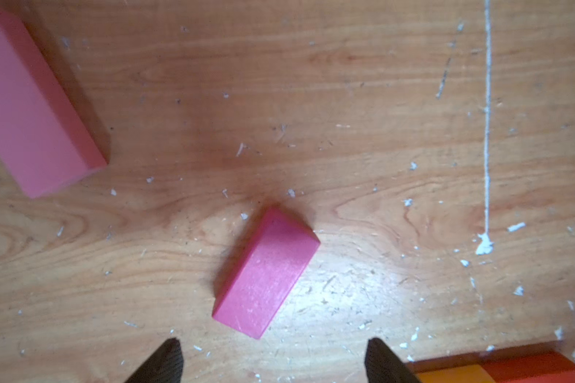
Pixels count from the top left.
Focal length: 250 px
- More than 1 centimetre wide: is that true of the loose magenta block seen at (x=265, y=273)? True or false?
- true
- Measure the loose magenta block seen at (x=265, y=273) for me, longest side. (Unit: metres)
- About 0.06 metres.
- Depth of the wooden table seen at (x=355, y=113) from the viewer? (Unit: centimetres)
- Estimated at 12 centimetres.
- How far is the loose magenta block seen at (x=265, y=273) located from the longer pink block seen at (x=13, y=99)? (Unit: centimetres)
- It comes to 12 centimetres.
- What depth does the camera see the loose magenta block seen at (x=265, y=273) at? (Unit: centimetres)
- Its depth is about 12 centimetres.
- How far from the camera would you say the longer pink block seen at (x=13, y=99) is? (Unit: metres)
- Depth: 0.09 metres.
